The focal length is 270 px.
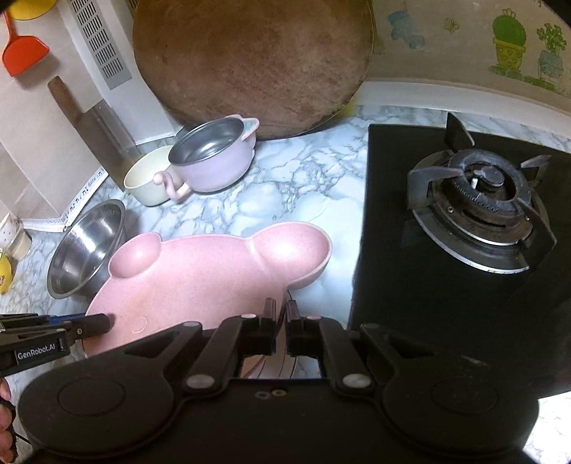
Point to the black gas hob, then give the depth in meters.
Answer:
(474, 203), 0.215 meters

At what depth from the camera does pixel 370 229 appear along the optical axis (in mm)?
278

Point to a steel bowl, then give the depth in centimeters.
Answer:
[85,246], 38.8 centimeters

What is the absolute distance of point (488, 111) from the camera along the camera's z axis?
35.7cm

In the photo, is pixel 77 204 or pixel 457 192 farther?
pixel 77 204

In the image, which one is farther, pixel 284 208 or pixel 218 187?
pixel 218 187

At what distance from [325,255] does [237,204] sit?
0.700 feet

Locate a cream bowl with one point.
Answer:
[146,178]

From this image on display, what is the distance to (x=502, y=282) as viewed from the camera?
193mm

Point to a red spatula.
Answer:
(21, 53)

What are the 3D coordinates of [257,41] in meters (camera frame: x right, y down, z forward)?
(-0.034, -0.286, 0.297)

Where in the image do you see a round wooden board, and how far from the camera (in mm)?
[253,64], 331 mm

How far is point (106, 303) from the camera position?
0.214 m

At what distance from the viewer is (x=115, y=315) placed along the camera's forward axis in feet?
0.678

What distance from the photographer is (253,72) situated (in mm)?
343

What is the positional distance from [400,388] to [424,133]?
0.429 meters

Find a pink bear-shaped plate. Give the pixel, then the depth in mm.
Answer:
(200, 278), 219 mm

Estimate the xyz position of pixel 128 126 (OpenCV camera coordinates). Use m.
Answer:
(-0.338, -0.256, 0.477)

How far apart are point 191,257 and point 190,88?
321 mm

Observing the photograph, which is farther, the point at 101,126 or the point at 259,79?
the point at 101,126

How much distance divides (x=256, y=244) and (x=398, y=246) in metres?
0.146

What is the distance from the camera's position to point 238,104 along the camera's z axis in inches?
15.65

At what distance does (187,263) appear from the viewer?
0.229 m
